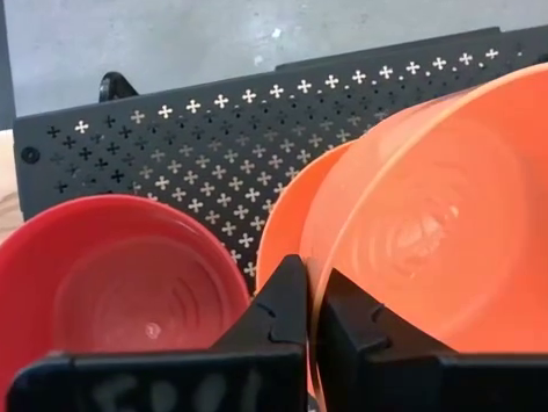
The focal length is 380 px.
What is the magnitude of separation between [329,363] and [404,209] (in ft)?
0.240

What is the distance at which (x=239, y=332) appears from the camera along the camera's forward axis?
0.064 m

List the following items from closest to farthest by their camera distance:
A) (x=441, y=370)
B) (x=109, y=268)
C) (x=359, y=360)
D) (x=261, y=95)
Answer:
1. (x=441, y=370)
2. (x=359, y=360)
3. (x=109, y=268)
4. (x=261, y=95)

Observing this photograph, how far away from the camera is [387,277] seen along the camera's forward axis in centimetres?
13.9

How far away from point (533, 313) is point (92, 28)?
145.8 cm

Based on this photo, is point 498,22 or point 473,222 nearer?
point 473,222

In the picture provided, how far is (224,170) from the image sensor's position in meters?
0.210

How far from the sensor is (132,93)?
13.37 inches

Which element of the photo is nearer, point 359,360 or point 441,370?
point 441,370

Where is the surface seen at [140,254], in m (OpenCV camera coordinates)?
(-0.065, 0.024, 0.182)

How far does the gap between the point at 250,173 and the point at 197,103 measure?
50 mm

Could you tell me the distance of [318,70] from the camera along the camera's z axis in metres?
0.215

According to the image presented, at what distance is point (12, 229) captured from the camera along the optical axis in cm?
34.0

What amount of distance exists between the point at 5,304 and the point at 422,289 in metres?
0.173

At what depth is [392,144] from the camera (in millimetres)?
89

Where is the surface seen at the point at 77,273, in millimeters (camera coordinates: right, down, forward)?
(-94, 32, 178)

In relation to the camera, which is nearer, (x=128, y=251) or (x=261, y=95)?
(x=128, y=251)

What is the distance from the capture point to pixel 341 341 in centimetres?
7.0

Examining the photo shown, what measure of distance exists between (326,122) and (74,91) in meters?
1.264

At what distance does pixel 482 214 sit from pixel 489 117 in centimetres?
3.9

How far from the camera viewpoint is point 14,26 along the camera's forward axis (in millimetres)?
1253

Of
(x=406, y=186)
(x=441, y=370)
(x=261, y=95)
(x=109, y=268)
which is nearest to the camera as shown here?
(x=441, y=370)

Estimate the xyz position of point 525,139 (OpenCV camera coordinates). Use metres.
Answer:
(0.086, -0.023, 0.126)
